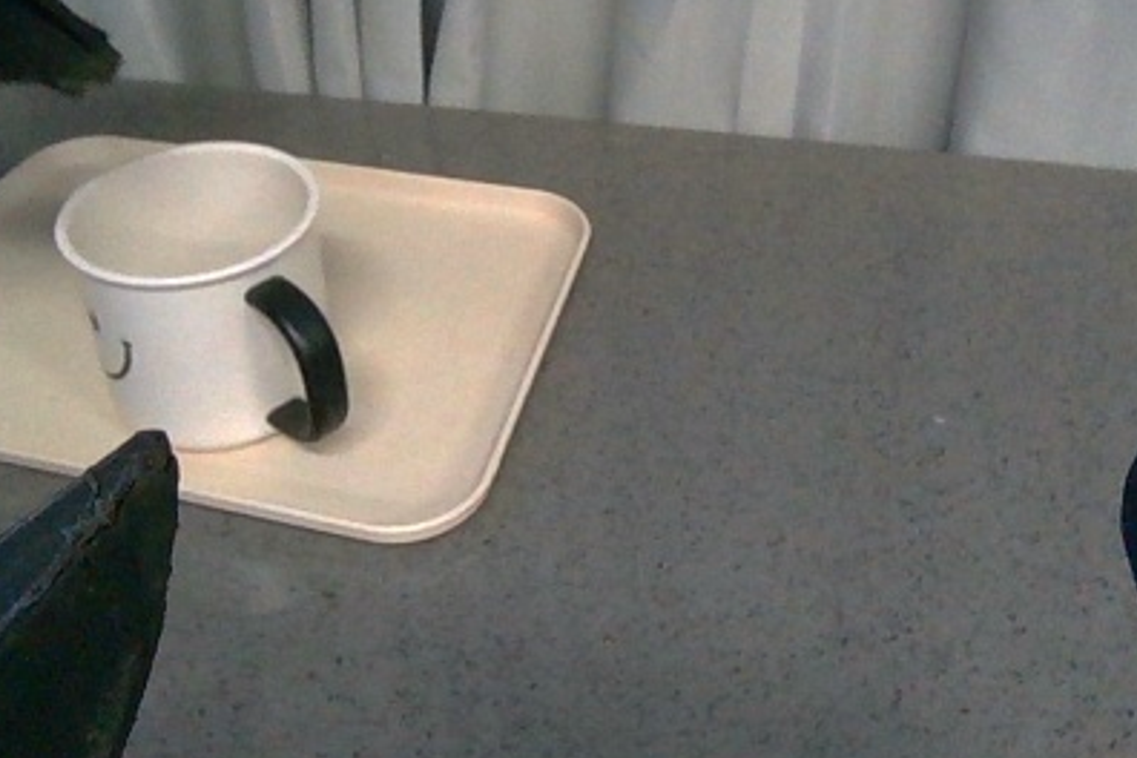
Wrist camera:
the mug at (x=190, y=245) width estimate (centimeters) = 8
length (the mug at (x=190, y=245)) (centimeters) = 12
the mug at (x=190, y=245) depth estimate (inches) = 19
